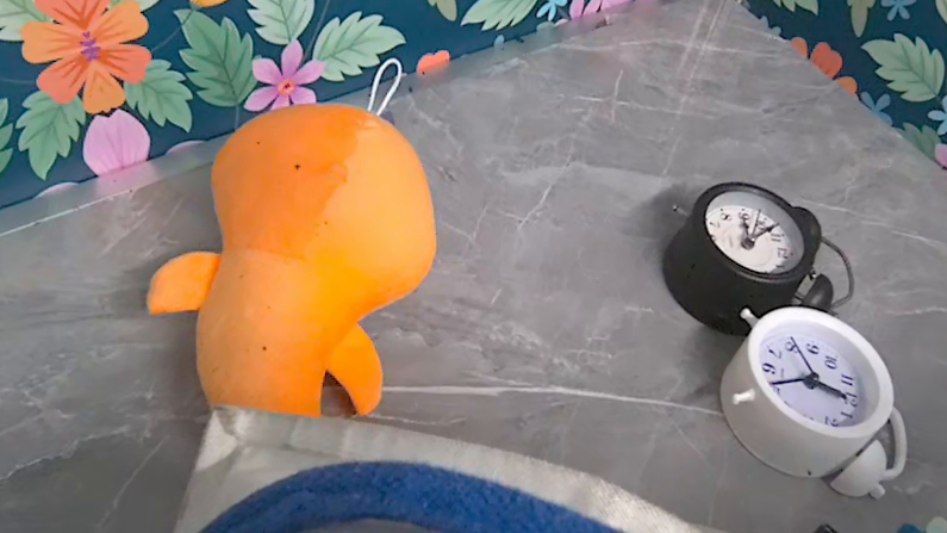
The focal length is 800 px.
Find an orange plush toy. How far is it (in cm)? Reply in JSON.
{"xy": [321, 180], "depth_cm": 40.0}
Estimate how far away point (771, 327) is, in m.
0.461
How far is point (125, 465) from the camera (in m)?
0.404
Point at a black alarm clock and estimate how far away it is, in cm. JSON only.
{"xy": [742, 250], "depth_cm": 49.1}
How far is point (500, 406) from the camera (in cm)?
45.8
